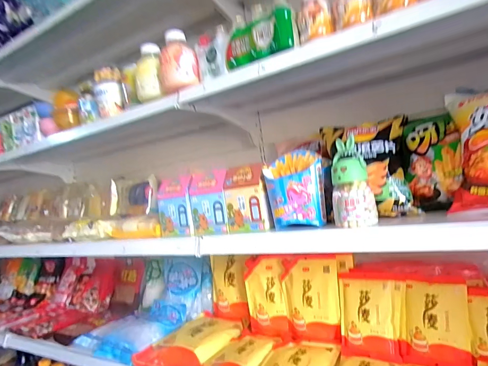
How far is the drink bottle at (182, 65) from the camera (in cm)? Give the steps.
Endpoints: (172, 28), (182, 89)
True size ≈ 12.2 cm
Size in pixels = sqrt((182 - 172)^2 + (89 - 28)^2) = 62 px
Focal length ≈ 320 px
Distance = focal length * true size / size in pixels = 320 * 12.2 / 62 = 63.0 cm
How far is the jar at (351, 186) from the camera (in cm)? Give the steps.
Endpoints: (348, 135), (357, 227)
True size ≈ 14.9 cm
Size in pixels = sqrt((357 - 348)^2 + (227 - 135)^2) = 92 px
Distance = focal length * true size / size in pixels = 320 * 14.9 / 92 = 51.8 cm
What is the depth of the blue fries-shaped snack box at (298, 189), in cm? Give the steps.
Endpoints: (295, 150), (295, 226)
True size ≈ 13.8 cm
Size in pixels = 226 - 150 = 76 px
Distance = focal length * true size / size in pixels = 320 * 13.8 / 76 = 58.1 cm
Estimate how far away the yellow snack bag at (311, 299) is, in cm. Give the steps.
Endpoints: (308, 254), (313, 341)
True size ≈ 19.8 cm
Size in pixels = sqrt((313 - 308)^2 + (341 - 254)^2) = 87 px
Distance = focal length * true size / size in pixels = 320 * 19.8 / 87 = 72.8 cm
